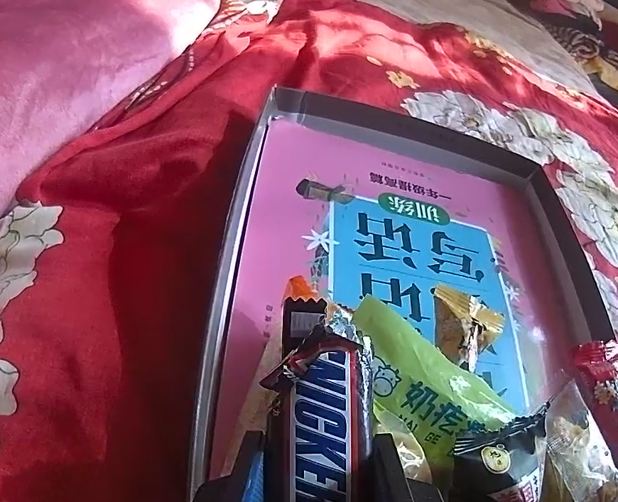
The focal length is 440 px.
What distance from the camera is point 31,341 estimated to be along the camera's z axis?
7.05 inches

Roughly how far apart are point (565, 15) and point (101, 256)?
1.777 meters

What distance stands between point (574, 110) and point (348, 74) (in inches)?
15.86

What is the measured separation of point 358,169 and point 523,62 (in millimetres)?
671

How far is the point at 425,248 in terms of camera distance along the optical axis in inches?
10.41

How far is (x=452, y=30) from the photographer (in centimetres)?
60.9

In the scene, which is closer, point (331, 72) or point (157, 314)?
point (157, 314)

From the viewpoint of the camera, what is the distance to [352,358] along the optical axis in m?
0.113

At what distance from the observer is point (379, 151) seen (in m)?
0.317

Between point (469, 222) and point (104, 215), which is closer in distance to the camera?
point (104, 215)

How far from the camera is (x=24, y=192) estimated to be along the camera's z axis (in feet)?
0.728

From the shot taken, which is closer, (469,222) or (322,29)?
(469,222)

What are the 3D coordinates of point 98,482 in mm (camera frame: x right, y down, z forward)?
(-86, 88, 142)

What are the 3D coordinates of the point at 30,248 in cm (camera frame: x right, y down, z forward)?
(-15.9, -0.8, 21.6)

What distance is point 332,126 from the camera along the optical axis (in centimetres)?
31.7

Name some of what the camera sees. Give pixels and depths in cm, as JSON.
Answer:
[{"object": "red packet", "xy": [613, 400], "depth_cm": 15.8}, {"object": "green packet", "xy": [425, 393], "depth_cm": 14.3}, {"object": "gold candy", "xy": [464, 322], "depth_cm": 17.6}, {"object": "grey tray", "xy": [219, 301], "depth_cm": 18.3}, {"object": "black packet", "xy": [503, 478], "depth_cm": 11.6}]

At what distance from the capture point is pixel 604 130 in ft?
1.864

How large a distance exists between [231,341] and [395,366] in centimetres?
8.0
